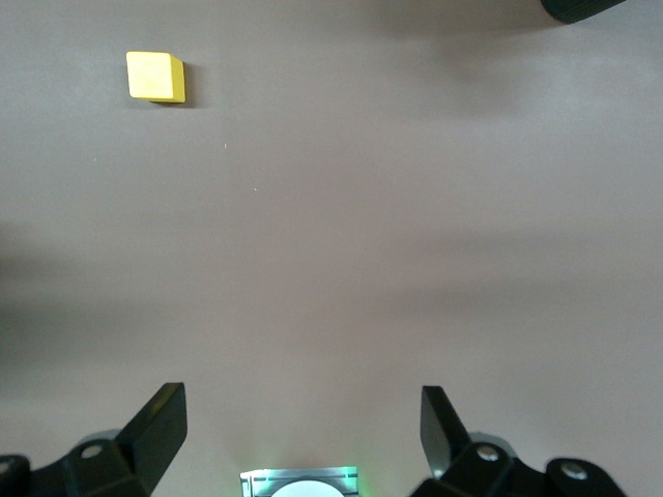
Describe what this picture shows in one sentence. A robot gripper's two black fingers reach in from the bottom corners over a plain grey surface, with a small yellow block at the upper left, part of a dark object at the top right edge and a device with a greenish glow at the bottom edge.
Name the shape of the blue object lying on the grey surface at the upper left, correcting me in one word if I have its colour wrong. Yellow
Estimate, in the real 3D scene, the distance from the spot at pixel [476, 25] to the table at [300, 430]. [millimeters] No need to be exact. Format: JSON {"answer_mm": 641}
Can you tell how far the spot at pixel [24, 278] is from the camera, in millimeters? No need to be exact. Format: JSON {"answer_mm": 562}
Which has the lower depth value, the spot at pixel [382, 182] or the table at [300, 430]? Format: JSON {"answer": "spot at pixel [382, 182]"}
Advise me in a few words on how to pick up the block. Grip it gently by opposite sides.
